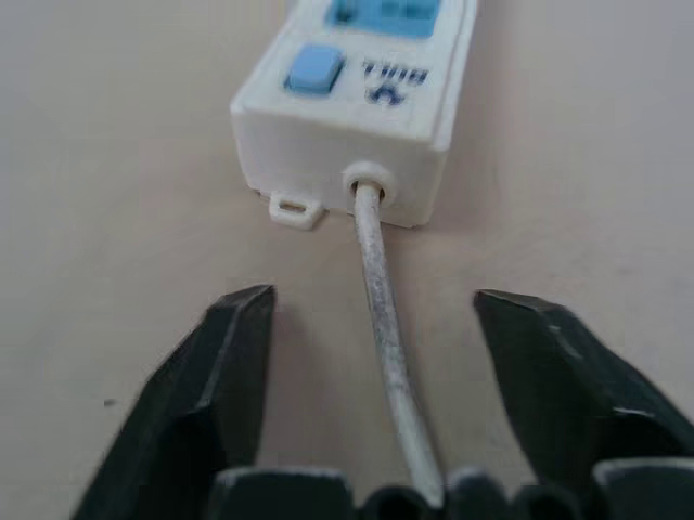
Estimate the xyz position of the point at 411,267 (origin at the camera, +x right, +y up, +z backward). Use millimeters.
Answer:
(22, -2, -134)

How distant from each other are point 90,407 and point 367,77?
0.116 m

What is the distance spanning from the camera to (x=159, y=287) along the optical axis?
0.411ft

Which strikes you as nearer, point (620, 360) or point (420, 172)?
point (620, 360)

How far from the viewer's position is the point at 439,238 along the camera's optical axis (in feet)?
0.465

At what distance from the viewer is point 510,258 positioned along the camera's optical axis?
0.139 m

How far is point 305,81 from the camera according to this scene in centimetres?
12.0

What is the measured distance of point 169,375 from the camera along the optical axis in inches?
2.59

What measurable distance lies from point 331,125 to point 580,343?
7.9 centimetres

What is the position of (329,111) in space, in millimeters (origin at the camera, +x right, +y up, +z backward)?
(-3, 40, -116)

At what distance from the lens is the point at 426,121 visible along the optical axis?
118mm

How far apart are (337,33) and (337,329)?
0.303ft

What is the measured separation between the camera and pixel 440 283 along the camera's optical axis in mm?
131

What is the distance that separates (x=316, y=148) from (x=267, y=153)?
0.016 metres

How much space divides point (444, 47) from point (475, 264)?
7.2 cm

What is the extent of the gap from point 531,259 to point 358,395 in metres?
0.076

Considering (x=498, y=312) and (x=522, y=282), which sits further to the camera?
(x=522, y=282)

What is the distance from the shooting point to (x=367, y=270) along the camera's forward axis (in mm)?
119

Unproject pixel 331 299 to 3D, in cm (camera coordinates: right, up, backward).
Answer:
(-0.3, -1.2, -12.6)

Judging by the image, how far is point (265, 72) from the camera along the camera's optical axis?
125 millimetres
